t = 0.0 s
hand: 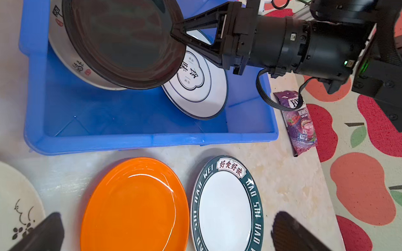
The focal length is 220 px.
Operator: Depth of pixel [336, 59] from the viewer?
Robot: ~23 cm
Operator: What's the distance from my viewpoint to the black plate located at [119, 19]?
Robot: ~23 cm
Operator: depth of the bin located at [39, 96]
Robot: ~15 cm
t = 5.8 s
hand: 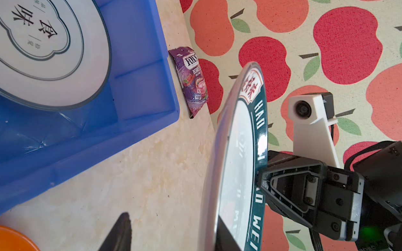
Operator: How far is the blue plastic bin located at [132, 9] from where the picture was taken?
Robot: ~26 cm
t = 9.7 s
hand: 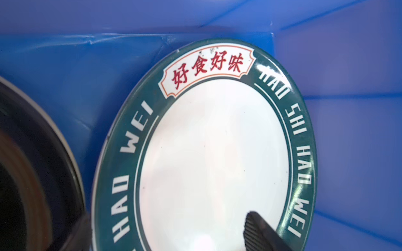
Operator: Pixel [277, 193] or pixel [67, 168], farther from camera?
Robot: pixel [277, 193]
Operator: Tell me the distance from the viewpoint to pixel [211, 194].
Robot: ~16 cm
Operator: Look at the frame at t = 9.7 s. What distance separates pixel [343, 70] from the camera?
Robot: ~17 cm
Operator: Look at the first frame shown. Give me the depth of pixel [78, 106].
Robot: ~25 cm
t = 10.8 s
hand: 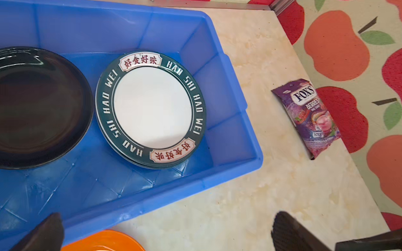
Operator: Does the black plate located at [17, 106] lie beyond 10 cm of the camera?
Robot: yes
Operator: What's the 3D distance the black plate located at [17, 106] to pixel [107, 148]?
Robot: ~12 cm
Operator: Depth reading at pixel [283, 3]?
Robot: ~69 cm
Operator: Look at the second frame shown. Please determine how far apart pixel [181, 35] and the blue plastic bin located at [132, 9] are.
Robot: ~35 cm
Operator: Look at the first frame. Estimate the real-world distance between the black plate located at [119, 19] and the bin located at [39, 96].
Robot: ~13 cm
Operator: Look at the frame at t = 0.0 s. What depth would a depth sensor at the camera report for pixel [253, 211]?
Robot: ~45 cm
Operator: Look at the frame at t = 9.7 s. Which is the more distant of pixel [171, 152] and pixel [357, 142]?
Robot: pixel [357, 142]
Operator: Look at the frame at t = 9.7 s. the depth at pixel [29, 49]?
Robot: ~9 cm
